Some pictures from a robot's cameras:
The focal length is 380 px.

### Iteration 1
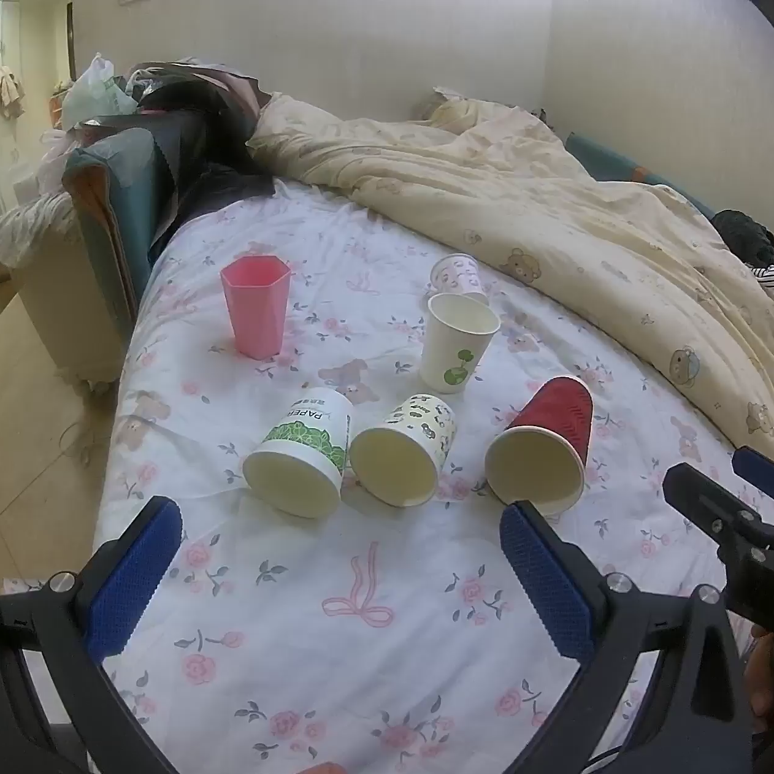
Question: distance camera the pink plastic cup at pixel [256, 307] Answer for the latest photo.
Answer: About 33.8 centimeters.


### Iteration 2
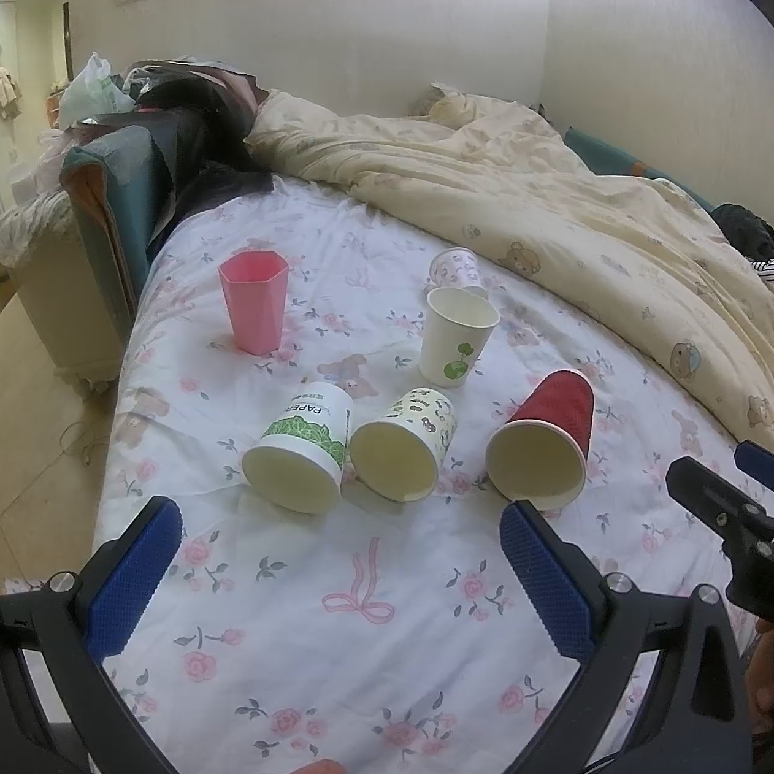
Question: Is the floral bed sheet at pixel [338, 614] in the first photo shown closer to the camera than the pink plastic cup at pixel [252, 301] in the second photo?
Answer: Yes.

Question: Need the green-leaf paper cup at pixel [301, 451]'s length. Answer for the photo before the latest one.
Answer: About 9.3 centimeters.

